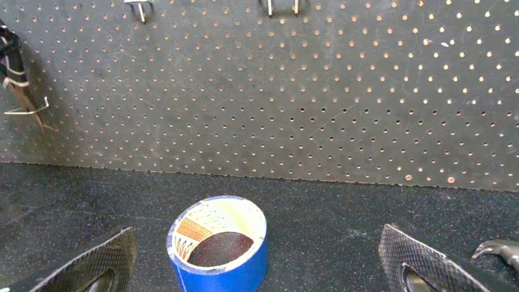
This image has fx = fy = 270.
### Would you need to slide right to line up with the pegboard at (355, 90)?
yep

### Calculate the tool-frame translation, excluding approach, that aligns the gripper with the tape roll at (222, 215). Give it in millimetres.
40 mm left, then 121 mm down

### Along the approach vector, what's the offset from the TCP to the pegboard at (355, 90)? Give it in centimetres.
roughly 24 cm

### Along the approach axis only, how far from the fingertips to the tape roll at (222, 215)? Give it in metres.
roughly 0.14 m

